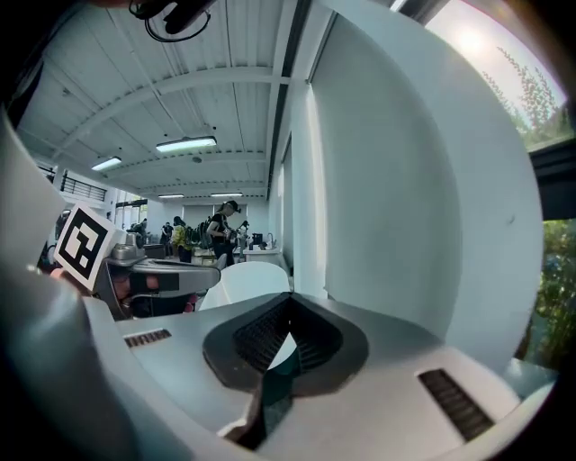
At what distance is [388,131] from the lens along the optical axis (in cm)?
35.2

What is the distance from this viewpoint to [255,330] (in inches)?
2.52

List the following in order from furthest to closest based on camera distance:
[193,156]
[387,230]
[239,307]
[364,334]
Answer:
[193,156] → [387,230] → [239,307] → [364,334]

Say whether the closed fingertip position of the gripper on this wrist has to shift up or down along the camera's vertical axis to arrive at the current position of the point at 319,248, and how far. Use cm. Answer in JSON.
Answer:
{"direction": "down", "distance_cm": 9.4}

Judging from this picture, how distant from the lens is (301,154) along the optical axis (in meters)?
0.905

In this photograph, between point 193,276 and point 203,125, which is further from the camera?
point 203,125

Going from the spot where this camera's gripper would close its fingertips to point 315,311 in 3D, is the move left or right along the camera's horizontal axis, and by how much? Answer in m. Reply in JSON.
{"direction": "right", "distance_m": 0.023}

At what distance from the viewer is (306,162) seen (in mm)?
902

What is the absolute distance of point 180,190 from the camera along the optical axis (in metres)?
3.400

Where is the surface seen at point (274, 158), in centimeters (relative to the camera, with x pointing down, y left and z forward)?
(-144.8, 30.4, 267.0)

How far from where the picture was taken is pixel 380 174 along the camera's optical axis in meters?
0.424

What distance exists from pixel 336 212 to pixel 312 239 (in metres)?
0.232

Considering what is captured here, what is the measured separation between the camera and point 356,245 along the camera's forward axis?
575 mm

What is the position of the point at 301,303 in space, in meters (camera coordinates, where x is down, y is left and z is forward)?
(0.053, -0.008, 0.086)

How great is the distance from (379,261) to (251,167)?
3.461 metres

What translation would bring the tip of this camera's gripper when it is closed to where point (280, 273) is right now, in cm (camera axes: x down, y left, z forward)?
(41.7, 8.4, 121.9)

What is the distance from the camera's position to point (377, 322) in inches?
2.16

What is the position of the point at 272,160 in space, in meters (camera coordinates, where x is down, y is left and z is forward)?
(-1.486, 0.386, 2.863)

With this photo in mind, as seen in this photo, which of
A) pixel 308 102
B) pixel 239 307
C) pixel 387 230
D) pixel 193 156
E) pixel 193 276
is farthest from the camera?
pixel 193 156

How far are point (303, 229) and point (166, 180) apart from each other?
4.433 metres

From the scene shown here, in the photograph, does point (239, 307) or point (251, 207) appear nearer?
point (239, 307)

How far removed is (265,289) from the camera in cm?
122.8

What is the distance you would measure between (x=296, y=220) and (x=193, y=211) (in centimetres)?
386.4

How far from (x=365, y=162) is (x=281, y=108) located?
179.6 cm

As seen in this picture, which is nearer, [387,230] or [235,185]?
[387,230]

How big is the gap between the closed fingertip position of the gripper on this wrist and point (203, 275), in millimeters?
81

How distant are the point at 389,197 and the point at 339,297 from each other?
22.76 inches
